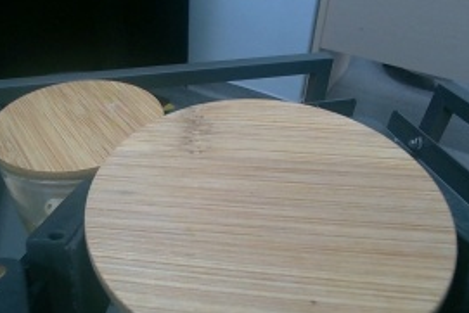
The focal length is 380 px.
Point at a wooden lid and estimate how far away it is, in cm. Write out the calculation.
Pixel: (270, 229)
Edges: (87, 236), (454, 236)
Apparent size = 454 - 87 = 367 px
Physical size: about 6.5 cm
Depth = focal length * physical size / apparent size = 380 * 6.5 / 367 = 6.7 cm
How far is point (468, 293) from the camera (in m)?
0.069
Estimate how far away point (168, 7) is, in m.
1.416
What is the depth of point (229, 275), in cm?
6.0
